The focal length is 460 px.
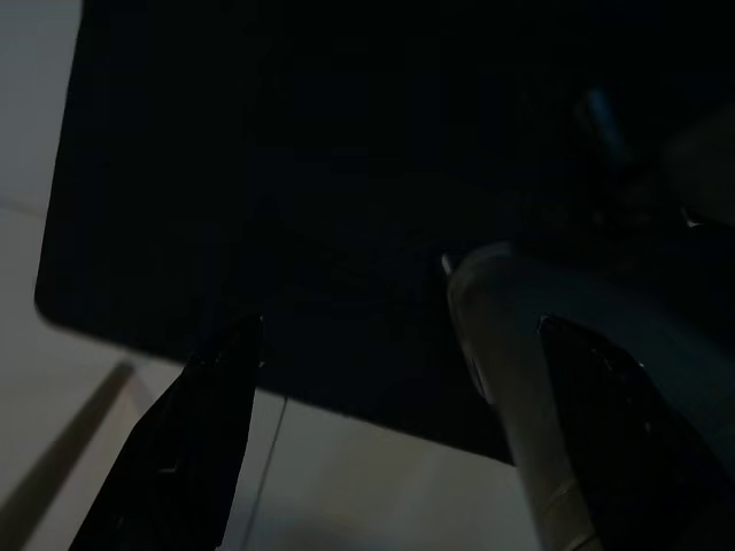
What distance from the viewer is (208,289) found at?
0.48 m

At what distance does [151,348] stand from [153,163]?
0.20 m

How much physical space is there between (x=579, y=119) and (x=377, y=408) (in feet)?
1.22

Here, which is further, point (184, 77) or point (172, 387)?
point (184, 77)

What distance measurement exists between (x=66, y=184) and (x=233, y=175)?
17.3 cm

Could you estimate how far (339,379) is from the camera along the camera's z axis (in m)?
0.51

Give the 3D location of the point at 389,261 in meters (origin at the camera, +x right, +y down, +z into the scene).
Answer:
(0.022, -0.019, 0.478)

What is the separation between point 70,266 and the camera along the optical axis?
48.2 cm

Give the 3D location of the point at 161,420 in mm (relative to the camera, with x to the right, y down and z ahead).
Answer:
(-33, 22, 73)

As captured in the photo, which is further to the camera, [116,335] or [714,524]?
[116,335]

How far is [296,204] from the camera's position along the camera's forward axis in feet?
1.54

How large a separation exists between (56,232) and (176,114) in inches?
7.01

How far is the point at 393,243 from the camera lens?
18.71 inches

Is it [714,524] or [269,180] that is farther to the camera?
[269,180]

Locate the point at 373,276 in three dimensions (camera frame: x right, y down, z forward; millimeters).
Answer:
(6, -4, 480)

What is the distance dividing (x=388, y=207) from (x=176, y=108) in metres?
0.23

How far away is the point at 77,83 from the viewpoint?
0.45 m

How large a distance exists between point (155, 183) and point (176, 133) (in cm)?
5.4

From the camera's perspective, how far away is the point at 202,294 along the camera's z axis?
0.49m

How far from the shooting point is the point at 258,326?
104mm

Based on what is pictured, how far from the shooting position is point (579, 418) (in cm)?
9.0
